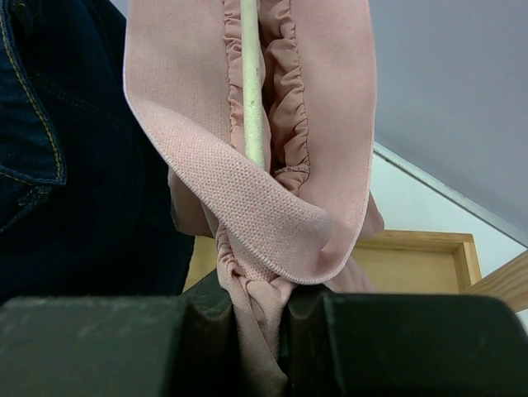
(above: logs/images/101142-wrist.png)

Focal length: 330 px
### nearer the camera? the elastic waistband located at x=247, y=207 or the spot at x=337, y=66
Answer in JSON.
{"value": "elastic waistband located at x=247, y=207"}

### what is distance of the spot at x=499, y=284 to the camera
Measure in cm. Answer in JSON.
{"value_cm": 37.5}

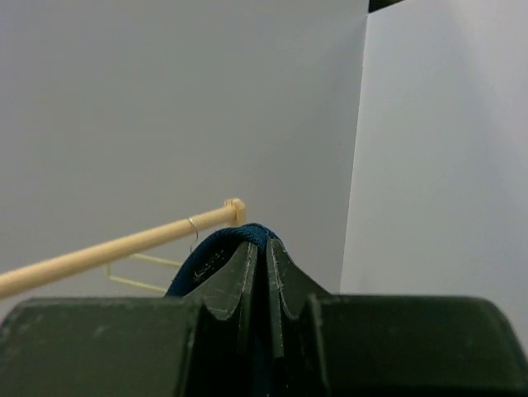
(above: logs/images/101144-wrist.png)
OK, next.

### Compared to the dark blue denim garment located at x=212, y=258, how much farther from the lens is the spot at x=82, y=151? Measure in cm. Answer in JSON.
{"value_cm": 47.3}

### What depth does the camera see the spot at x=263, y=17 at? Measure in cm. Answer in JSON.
{"value_cm": 60.8}

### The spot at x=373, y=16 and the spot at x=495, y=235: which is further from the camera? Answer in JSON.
{"value": "spot at x=373, y=16"}

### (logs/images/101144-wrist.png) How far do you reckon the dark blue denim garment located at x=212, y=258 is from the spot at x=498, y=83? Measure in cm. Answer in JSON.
{"value_cm": 45.5}

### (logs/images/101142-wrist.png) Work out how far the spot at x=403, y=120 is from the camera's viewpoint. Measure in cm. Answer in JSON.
{"value_cm": 61.5}

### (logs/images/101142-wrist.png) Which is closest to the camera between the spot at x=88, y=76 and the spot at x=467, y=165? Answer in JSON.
{"value": "spot at x=88, y=76"}

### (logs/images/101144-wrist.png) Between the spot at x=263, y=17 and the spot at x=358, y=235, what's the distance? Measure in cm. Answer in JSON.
{"value_cm": 51.2}

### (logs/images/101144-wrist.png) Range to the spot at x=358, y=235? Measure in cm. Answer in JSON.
{"value_cm": 77.2}

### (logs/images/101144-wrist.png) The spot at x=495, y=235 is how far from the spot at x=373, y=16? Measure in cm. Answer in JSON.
{"value_cm": 50.1}

